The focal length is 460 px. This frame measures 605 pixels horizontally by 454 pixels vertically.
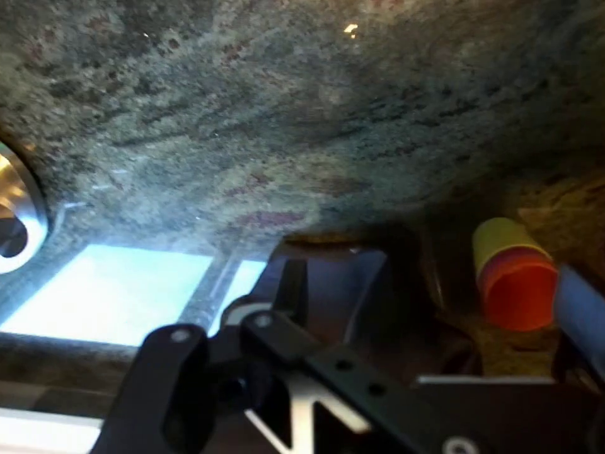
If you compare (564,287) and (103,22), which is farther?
(103,22)

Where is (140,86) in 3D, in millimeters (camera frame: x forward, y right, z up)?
(503, -169, 148)

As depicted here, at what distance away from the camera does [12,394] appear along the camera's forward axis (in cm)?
75.3

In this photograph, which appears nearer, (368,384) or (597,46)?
(368,384)

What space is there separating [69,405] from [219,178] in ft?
1.527

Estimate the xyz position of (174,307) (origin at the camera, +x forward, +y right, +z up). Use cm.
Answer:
(64.4, -17.2, -10.9)

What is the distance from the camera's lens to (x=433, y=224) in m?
0.533

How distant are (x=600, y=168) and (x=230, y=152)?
404 mm

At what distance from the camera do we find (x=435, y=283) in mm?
571

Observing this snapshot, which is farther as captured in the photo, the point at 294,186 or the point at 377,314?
the point at 294,186

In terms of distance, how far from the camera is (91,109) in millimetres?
524

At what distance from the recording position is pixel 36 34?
1.619 ft

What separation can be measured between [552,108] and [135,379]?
19.07 inches

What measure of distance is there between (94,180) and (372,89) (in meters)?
0.341

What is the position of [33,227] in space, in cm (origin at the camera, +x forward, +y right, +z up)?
(58.2, -31.9, 0.0)

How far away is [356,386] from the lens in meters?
0.085

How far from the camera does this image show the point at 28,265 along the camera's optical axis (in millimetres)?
645

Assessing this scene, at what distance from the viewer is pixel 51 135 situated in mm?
546

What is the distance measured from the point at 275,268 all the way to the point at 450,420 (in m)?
0.486

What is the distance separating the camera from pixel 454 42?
43.9 cm

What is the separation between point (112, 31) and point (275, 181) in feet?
0.721

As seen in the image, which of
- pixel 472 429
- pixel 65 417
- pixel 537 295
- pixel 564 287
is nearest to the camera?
pixel 472 429

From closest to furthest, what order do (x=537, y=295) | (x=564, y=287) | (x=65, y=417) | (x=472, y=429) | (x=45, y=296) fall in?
(x=472, y=429)
(x=564, y=287)
(x=537, y=295)
(x=45, y=296)
(x=65, y=417)
